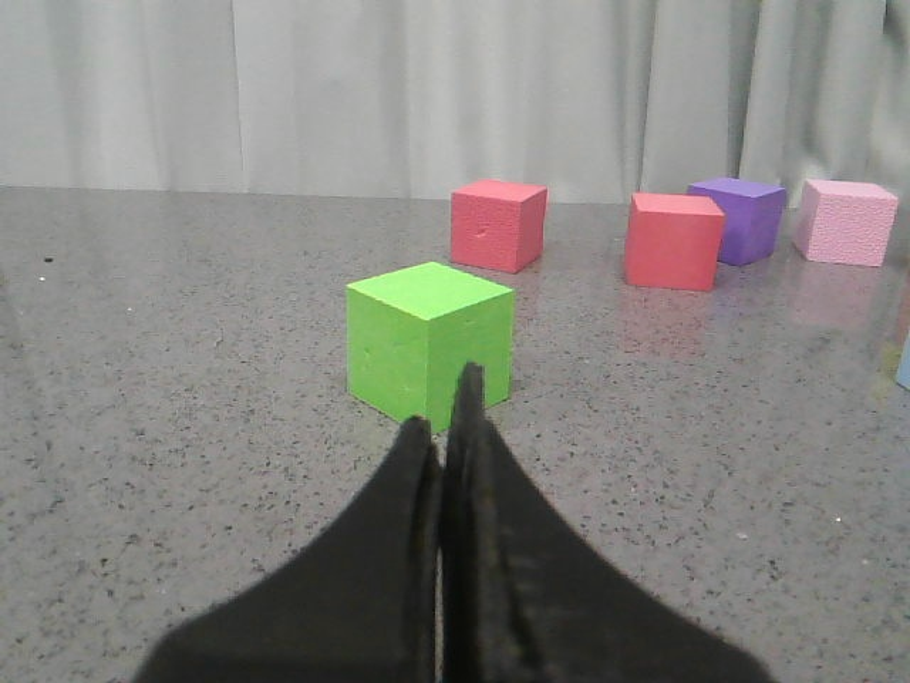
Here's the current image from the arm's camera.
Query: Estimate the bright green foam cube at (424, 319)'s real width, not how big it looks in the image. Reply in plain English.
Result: The real-world width of the bright green foam cube at (424, 319) is close to 8.3 centimeters.
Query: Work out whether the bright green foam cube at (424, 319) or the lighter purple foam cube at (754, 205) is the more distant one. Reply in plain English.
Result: Of the bright green foam cube at (424, 319) and the lighter purple foam cube at (754, 205), the more remote from the camera is the lighter purple foam cube.
